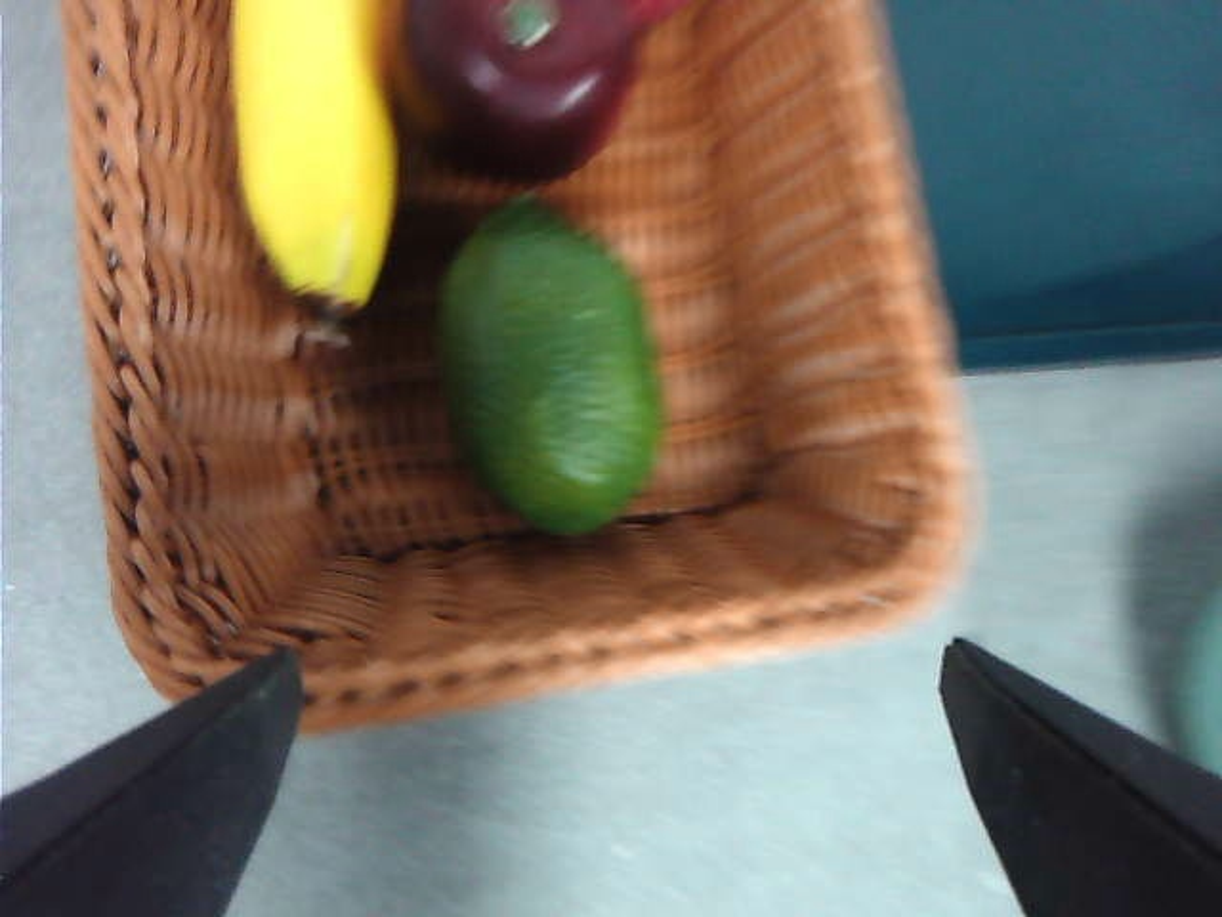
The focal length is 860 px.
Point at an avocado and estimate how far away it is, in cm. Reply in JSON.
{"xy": [552, 369], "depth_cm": 20.4}
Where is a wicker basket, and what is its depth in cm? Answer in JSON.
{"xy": [820, 537], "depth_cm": 22.9}
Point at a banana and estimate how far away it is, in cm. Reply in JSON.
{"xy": [312, 140], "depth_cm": 20.9}
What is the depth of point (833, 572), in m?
0.211
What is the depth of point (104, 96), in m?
0.190
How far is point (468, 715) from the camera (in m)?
0.246
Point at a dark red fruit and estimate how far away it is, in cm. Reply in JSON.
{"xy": [522, 79], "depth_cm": 20.6}
